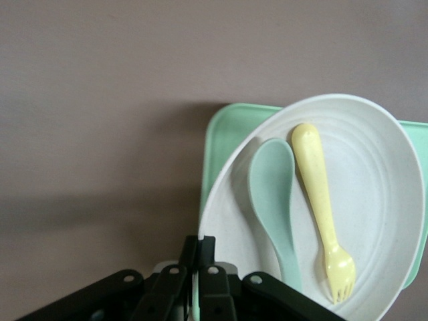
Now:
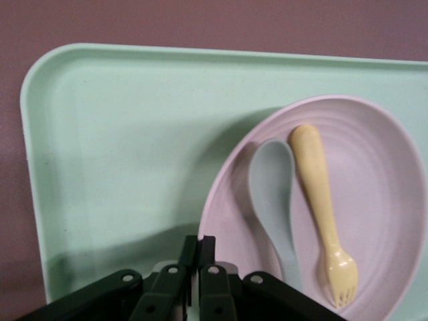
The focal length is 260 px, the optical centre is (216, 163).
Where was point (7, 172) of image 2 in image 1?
[189, 166]
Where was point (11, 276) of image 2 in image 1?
[181, 221]
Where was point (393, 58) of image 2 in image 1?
[404, 117]
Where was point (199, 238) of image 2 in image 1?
on the gripper
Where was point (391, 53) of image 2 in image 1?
[404, 113]
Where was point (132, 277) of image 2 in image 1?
on the gripper
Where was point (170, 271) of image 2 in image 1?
on the gripper
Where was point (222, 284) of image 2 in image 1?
on the gripper
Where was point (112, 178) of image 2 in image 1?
hidden
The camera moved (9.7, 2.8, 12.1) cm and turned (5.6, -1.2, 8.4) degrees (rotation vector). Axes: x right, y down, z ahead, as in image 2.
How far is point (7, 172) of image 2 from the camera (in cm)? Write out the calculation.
Match in image 1: (189, 166)
Lens distortion: small
With the camera's turn undone = (189, 166) rotated by (-5.6, 1.2, -8.4) degrees = (197, 195)
Disparity in x = 197 - 7 = 190 px
Pixels from centre = 197 - 216 = -19 px
Depth = (focal length * move right - pixels from centre * move ahead) / disparity = (260 * 9.7 - (-19) * 12.1) / 190 = (2522 - (-229.9)) / 190 = 2751.9 / 190 = 14.5 cm
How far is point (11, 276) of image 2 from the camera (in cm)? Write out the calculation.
Match in image 1: (181, 221)
Lens distortion: small
With the camera's turn undone = (181, 221) rotated by (-5.6, 1.2, -8.4) degrees = (197, 252)
Disparity in x = 197 - 11 = 186 px
Pixels from centre = 197 - 216 = -19 px
Depth = (focal length * move right - pixels from centre * move ahead) / disparity = (260 * 9.7 - (-19) * 12.1) / 186 = (2522 - (-229.9)) / 186 = 2751.9 / 186 = 14.8 cm
